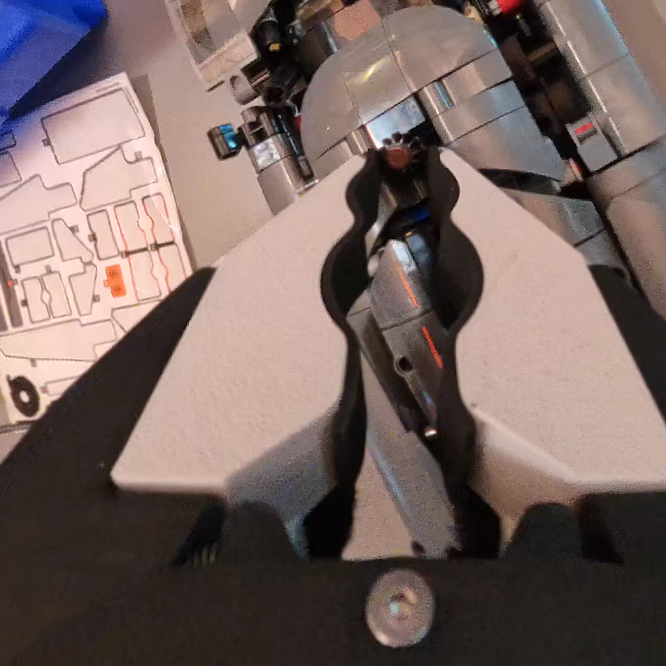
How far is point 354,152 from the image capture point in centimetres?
14.8

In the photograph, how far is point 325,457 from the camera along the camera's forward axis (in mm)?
75

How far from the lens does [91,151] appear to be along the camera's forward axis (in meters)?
0.275

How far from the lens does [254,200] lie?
24.8 centimetres

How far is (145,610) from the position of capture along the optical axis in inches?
2.27

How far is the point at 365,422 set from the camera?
169mm

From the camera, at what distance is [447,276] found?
0.337 ft

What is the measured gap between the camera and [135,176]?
26.9 centimetres

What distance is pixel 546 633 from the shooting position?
52mm
